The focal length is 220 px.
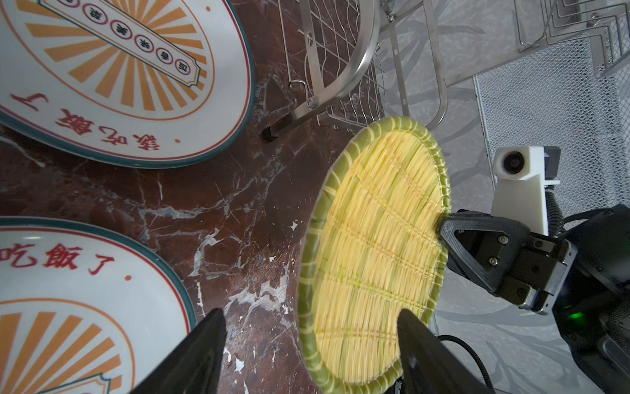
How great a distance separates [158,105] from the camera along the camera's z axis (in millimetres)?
178

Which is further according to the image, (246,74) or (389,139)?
(246,74)

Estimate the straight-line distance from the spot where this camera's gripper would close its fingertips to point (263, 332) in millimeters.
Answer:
167

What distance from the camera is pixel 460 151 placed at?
0.547 m

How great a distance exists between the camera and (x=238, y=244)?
222 millimetres

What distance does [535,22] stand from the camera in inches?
11.95

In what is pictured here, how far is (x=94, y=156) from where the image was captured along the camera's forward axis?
132 mm

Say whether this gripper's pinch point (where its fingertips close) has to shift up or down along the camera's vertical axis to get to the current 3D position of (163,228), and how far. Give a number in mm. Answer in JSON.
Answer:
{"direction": "up", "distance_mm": 27}

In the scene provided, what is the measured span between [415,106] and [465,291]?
49.0cm

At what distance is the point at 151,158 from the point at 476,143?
0.631 metres

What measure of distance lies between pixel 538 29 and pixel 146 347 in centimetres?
55.4

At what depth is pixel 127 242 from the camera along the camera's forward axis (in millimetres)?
143

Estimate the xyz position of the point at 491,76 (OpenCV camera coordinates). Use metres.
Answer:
(0.384, -0.241, 0.477)

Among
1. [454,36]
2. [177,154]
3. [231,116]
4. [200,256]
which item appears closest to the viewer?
[177,154]

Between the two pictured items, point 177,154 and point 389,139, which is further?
point 177,154

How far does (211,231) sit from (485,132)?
49.2 cm

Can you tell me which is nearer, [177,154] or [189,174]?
[177,154]

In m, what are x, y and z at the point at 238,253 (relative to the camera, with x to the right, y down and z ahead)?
(-0.075, 0.054, 0.220)

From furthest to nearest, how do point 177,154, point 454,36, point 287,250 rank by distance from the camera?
1. point 454,36
2. point 287,250
3. point 177,154

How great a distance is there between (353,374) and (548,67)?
617 mm

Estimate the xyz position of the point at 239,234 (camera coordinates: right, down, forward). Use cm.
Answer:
(-7.6, 3.6, 22.4)

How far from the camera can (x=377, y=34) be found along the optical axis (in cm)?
17.3

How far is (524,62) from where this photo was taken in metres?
0.446

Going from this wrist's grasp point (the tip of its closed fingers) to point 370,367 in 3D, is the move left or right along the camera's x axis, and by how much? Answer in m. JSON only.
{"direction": "right", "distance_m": 0.040}

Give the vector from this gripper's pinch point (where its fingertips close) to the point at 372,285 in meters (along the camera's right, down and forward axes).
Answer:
(0.042, 0.009, 0.063)

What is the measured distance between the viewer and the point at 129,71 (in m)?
0.166

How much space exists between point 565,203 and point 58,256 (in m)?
0.721
